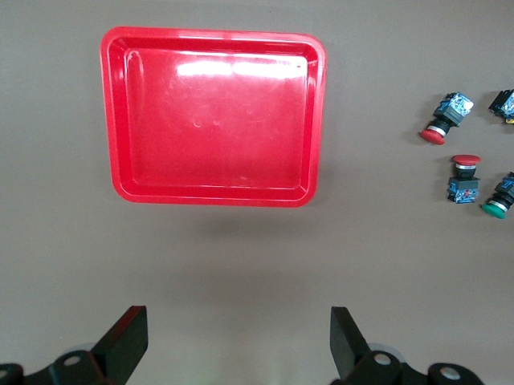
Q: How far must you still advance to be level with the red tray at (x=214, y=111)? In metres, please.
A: approximately 0.355 metres
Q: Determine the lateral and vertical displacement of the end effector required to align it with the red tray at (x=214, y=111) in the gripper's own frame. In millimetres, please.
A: 63 millimetres left and 168 millimetres up
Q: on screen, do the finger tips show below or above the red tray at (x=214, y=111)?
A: below
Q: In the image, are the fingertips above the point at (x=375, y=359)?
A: yes
